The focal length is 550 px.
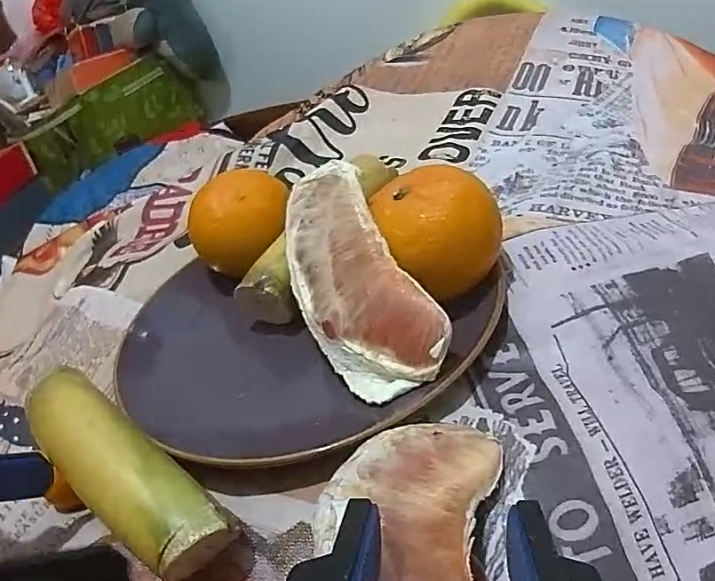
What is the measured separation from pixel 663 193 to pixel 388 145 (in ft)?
0.764

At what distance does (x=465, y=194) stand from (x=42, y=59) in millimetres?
1919

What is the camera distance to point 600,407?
183 mm

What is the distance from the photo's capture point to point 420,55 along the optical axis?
1.858 ft

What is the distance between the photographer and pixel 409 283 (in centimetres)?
21.3

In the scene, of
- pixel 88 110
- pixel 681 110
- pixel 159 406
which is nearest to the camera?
pixel 159 406

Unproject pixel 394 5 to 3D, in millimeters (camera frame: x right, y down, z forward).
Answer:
(74, -796, 1383)

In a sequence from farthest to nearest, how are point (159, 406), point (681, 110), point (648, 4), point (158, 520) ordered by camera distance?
point (648, 4) → point (681, 110) → point (159, 406) → point (158, 520)

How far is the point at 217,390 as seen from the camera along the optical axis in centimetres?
24.7

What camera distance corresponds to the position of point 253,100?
5.707ft

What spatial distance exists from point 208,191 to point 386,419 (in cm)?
18.1

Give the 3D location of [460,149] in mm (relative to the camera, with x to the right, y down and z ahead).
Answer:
(77, -112, 418)

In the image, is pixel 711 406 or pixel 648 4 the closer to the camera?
pixel 711 406

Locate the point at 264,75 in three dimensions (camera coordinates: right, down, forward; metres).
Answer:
(-0.312, -0.694, 1.665)

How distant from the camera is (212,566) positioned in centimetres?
17.1

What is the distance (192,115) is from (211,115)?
9.7cm

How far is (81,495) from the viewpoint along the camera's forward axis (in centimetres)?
17.9

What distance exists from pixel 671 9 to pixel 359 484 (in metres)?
1.443

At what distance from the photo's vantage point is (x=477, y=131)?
0.434 meters

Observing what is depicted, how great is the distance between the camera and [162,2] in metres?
1.450

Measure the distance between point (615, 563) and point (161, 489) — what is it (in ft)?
0.483

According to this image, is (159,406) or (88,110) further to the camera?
(88,110)

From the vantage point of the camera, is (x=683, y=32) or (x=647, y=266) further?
(x=683, y=32)
